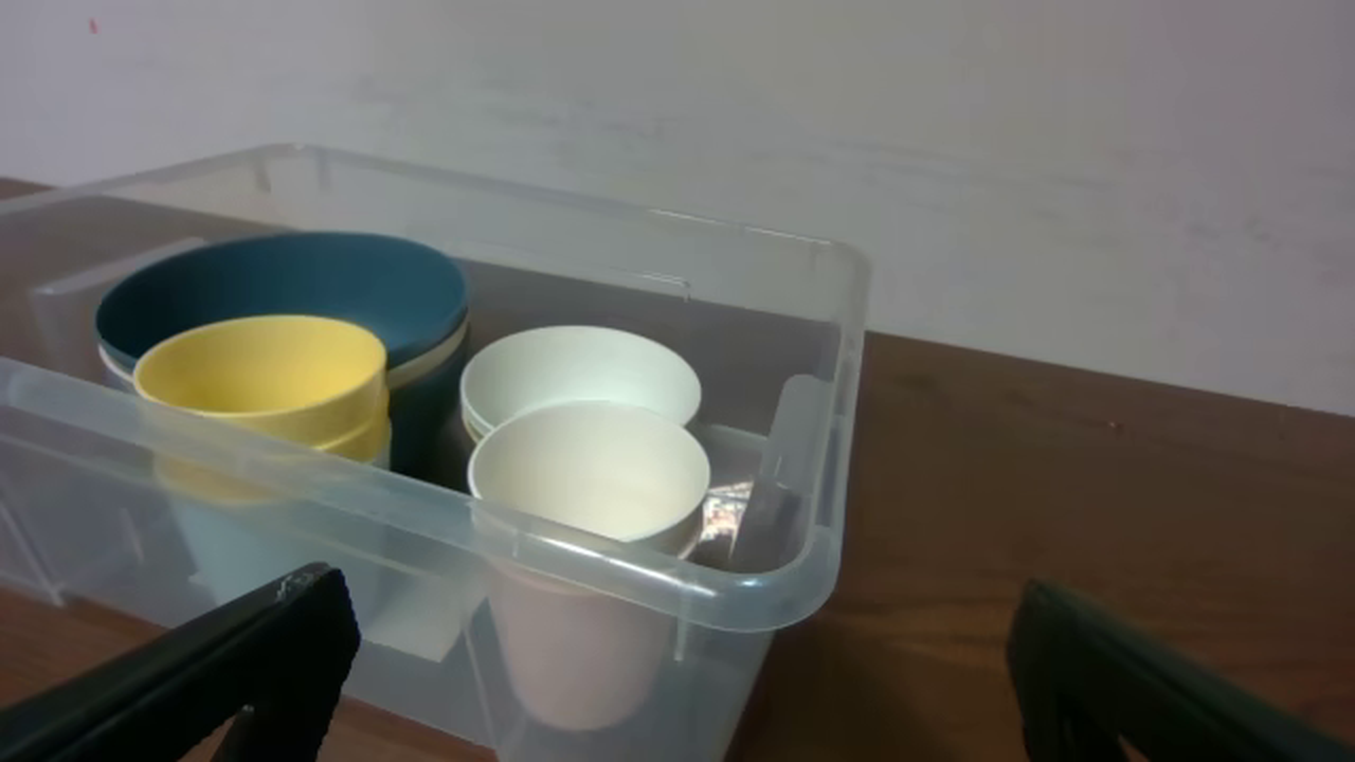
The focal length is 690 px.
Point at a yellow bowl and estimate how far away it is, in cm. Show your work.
Position in the image: (280, 373)
Opposite edges: (154, 348), (386, 395)
Span in pixels = sqrt((386 - 154)**2 + (395 - 348)**2) = 237 px
Actual span ~ 8.0 cm
Distance = focal length * actual span / span in pixels = 690 * 8.0 / 237 = 23.3 cm
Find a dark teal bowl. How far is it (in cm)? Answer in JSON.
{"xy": [377, 282], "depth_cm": 40.6}
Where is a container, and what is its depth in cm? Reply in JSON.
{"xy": [746, 295], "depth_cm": 39.5}
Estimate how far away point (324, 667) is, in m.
0.089
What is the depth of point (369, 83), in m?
0.597
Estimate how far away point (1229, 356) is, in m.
0.539
